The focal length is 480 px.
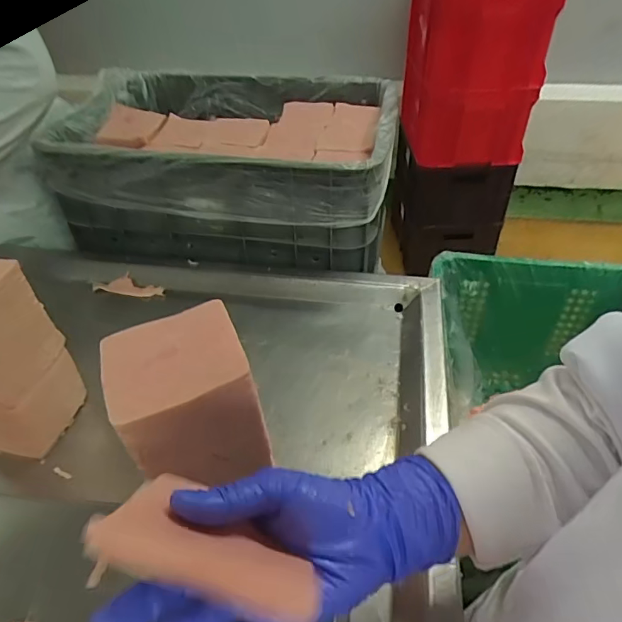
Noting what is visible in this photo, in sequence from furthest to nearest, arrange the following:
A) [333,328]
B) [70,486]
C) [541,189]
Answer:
[541,189] > [333,328] > [70,486]

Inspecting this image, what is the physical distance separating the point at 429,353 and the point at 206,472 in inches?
12.87

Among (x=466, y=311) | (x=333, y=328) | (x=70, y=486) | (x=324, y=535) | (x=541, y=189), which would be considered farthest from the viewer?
(x=541, y=189)

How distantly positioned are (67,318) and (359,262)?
0.440 meters

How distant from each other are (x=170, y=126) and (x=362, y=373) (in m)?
0.505

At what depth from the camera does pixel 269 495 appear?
0.244 meters

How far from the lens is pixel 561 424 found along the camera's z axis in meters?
0.295

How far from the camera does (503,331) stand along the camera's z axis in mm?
959

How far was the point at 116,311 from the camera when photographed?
2.313 ft

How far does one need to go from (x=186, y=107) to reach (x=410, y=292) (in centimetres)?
61.4

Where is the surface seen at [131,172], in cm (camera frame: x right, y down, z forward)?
(-25.0, -19.2, 67.0)

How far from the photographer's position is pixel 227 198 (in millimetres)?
675

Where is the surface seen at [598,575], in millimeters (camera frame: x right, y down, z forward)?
(121, 112, 203)

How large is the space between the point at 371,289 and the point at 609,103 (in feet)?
7.494

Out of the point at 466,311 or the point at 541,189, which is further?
the point at 541,189

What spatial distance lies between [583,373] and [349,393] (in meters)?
0.302

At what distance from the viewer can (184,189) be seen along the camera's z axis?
670 millimetres

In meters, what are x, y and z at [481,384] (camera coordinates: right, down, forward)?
(0.341, 0.148, 0.963)

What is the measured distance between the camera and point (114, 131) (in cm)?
76.8

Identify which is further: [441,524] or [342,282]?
[342,282]

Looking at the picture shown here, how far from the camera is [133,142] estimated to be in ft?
2.526

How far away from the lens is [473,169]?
186.6 cm

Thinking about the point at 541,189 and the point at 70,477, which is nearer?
the point at 70,477
